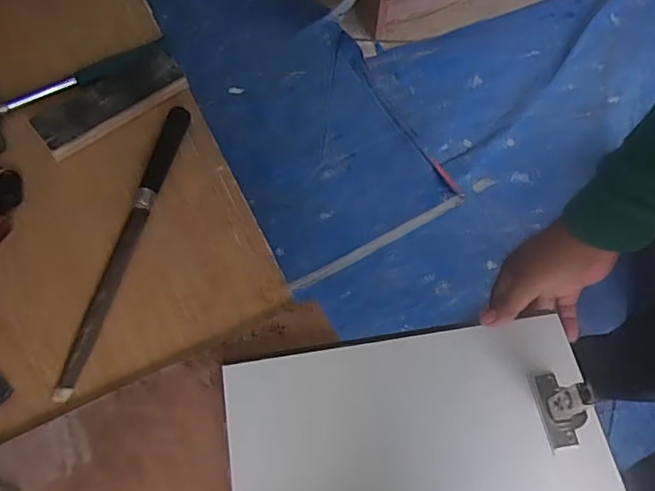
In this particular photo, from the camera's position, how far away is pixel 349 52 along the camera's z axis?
5.091 ft

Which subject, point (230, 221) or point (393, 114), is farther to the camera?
point (393, 114)

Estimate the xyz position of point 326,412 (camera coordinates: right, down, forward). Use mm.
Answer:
(-1, 145, 474)

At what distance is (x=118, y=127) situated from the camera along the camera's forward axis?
0.62 m

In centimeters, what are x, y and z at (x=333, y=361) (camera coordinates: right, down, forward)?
(0.5, 10.4, 48.8)

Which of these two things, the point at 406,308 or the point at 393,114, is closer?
the point at 406,308

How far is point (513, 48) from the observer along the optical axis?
156.2cm

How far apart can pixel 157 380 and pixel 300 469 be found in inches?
5.98

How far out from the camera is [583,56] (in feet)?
5.12

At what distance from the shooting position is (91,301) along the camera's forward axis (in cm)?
53.9

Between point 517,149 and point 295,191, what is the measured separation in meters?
0.58

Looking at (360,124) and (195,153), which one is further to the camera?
(360,124)

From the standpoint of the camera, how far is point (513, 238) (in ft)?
4.24

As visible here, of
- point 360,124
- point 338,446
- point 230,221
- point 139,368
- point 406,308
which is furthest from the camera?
point 360,124

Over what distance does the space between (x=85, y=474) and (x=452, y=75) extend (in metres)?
1.36

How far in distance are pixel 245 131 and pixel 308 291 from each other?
478 millimetres

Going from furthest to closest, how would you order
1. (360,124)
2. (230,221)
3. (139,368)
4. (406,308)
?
(360,124) > (406,308) > (230,221) > (139,368)

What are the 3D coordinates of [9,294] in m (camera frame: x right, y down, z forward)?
(-0.312, 0.048, 0.536)

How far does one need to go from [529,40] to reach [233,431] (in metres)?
1.50

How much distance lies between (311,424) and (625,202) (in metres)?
0.31

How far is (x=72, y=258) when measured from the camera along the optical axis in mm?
552

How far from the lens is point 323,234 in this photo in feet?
4.19

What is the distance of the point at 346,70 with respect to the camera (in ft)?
5.00
